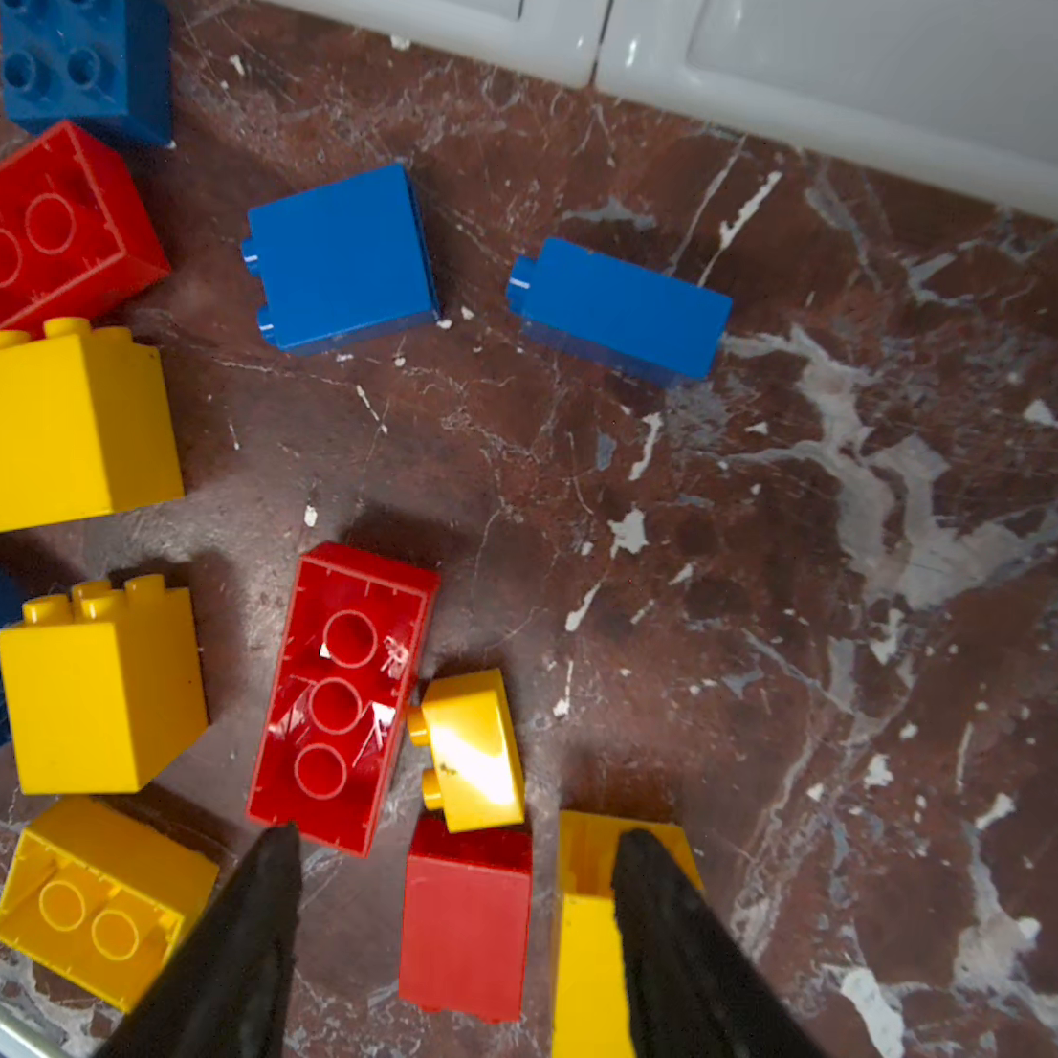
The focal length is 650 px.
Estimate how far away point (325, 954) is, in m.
0.186
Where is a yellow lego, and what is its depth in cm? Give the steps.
Location: (60, 398)
Edge pixels: (50, 320), (86, 517)
Apparent span = √((86 - 50)² + (517 - 320)²) = 200 px
True span ≈ 4.4 cm
Distance from the camera = focal length × true span / apparent span = 650 × 4.4 / 200 = 14.3 cm
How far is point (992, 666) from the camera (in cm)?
15.5
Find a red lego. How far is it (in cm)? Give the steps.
Location: (360, 613)
Edge pixels: (274, 682), (404, 714)
Apparent span = √((404 - 274)² + (714 - 682)²) = 134 px
True span ≈ 3.2 cm
Distance from the camera = focal length × true span / apparent span = 650 × 3.2 / 134 = 15.5 cm
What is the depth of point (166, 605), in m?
0.171
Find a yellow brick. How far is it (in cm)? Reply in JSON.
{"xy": [99, 661], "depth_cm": 15.2}
